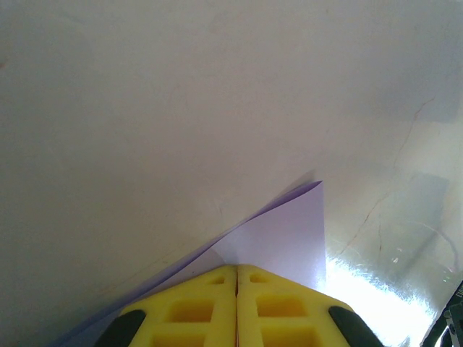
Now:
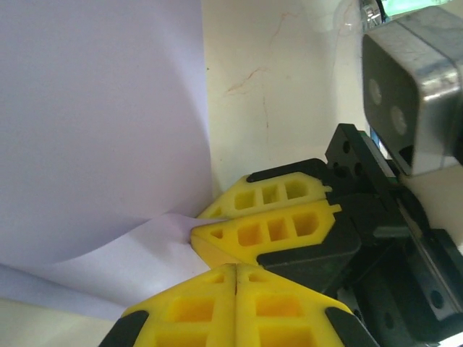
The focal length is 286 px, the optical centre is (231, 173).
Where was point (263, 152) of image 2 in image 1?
[373, 275]
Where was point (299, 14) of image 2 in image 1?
[441, 93]
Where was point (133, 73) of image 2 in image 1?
hidden
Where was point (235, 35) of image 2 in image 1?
[355, 192]
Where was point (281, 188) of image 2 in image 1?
out of view
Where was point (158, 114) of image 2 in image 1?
hidden
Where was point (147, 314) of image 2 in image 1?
on the gripper
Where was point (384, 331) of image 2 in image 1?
out of view
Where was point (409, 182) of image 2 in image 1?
out of view
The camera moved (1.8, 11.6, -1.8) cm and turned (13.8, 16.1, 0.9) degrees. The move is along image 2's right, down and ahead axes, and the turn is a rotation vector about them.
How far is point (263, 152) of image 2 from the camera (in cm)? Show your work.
In image 1: (373, 275)
Lens distortion: small
With the camera's turn undone = (373, 275) rotated by (-13.8, -16.1, -0.9) degrees = (295, 345)
Shift in y = 345 − 152 = 193 px
Pixels from centre = 345 − 173 = 172 px
Depth = (focal length × move down − pixels from centre × move ahead) ÷ shift = (286 × 11.6 − 172 × (-1.8)) ÷ 193 = (3317.6 − (-309.6)) ÷ 193 = 3627.2 ÷ 193 = 18.8 cm
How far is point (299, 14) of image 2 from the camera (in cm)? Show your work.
In image 1: (441, 93)
Lens distortion: small
With the camera's turn undone = (441, 93) rotated by (-13.8, -16.1, -0.9) degrees = (331, 168)
Shift in y = 168 − 14 = 154 px
Pixels from centre = 168 − 173 = -5 px
Depth = (focal length × move down − pixels from centre × move ahead) ÷ shift = (286 × 11.6 − (-5) × (-1.8)) ÷ 154 = (3317.6 − 9) ÷ 154 = 3308.6 ÷ 154 = 21.5 cm
